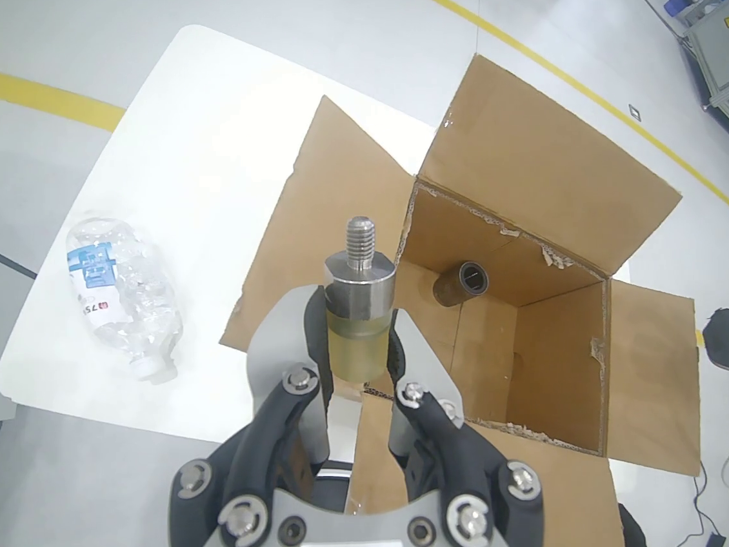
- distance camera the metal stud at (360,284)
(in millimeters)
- Approx. 114 mm
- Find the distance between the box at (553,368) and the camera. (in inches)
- Approx. 17.0 in
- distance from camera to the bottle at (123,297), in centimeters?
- Approx. 31.4 cm
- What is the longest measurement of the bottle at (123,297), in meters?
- Approx. 0.193 m
